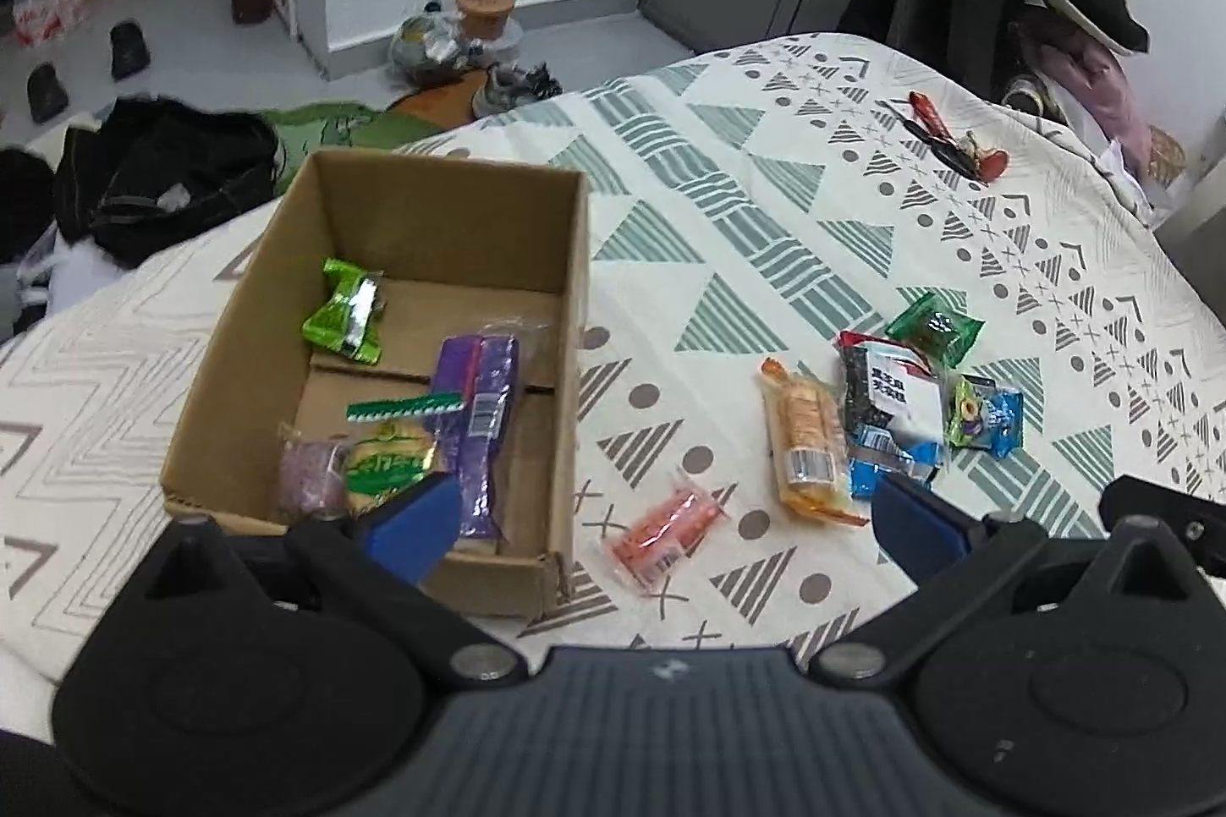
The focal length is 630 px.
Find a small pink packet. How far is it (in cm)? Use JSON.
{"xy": [668, 524], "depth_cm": 30.2}
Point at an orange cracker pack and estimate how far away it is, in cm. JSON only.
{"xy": [808, 439], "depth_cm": 31.8}
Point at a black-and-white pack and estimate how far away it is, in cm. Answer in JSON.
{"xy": [893, 388], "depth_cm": 35.9}
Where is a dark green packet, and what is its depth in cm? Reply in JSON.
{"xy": [935, 325], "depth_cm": 41.0}
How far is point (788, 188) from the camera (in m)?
0.503
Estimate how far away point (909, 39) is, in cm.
78.0
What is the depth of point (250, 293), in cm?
23.9
